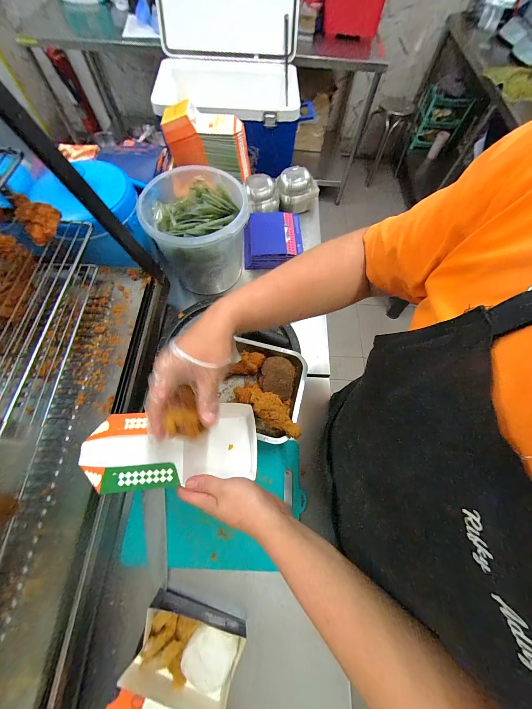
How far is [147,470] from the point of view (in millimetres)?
374

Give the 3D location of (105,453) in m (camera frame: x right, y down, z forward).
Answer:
(-0.227, 0.140, 0.371)

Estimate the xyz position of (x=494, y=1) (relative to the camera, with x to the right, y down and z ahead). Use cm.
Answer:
(122.5, -189.5, 140.3)

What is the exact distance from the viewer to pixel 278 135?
956 millimetres

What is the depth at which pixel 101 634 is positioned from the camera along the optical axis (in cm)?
46.7

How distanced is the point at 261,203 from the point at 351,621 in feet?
3.156

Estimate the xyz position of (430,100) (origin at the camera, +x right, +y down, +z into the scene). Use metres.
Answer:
(1.134, -1.753, 1.800)

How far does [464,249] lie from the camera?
0.747 feet

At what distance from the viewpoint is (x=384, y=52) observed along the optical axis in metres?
1.661

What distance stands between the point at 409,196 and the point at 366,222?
395mm

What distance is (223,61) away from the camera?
97.3 cm

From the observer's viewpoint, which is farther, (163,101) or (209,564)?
(163,101)

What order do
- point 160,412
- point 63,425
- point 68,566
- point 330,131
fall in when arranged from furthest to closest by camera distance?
point 330,131, point 63,425, point 68,566, point 160,412

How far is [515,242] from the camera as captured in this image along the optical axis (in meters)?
0.190

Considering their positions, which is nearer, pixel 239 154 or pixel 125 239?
pixel 125 239

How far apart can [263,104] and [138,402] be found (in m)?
1.287

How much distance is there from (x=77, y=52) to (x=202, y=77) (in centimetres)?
141.8

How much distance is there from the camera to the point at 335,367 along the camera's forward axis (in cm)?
158.3

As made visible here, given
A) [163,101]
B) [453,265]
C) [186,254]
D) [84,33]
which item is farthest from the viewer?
[84,33]

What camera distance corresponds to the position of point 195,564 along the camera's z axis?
506 millimetres

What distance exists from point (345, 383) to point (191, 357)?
4.454ft

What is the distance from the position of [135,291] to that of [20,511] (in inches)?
18.49

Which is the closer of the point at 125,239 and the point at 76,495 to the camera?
the point at 76,495
